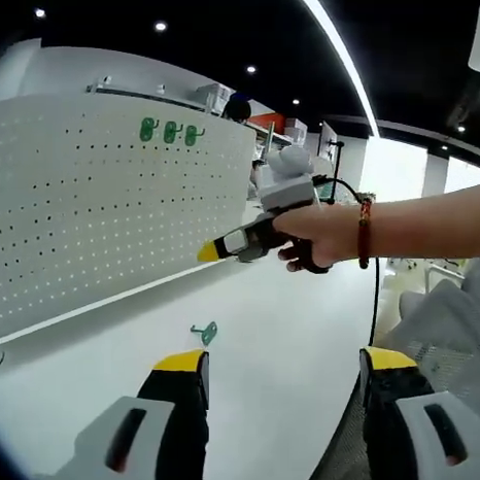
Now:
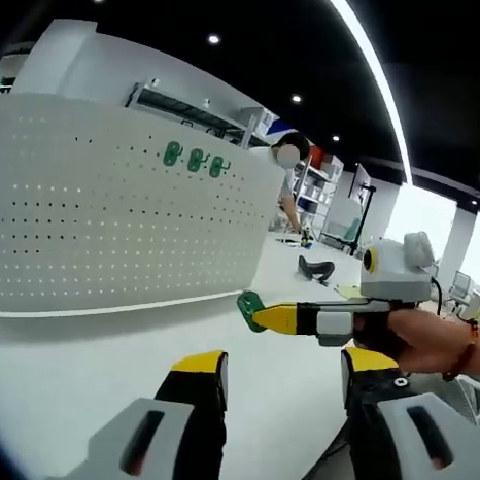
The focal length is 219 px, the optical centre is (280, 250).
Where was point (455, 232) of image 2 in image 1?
[429, 178]
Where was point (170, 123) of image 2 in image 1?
[141, 100]
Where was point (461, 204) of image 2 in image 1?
[432, 150]
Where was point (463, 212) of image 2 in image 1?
[434, 158]
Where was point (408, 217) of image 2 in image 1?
[380, 169]
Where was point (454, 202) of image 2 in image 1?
[424, 149]
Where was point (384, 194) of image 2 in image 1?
[353, 148]
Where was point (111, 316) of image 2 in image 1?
[112, 305]
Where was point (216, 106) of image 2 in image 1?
[172, 90]
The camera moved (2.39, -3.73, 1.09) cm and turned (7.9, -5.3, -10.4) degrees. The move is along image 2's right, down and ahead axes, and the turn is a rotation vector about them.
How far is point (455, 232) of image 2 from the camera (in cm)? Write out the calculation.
In image 1: (429, 178)
Lens distortion: too large to triangulate
Depth by eye ≈ 414.6 cm
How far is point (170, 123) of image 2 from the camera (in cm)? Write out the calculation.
In image 1: (141, 100)
Lens distortion: too large to triangulate
Depth by eye ≈ 29.4 cm
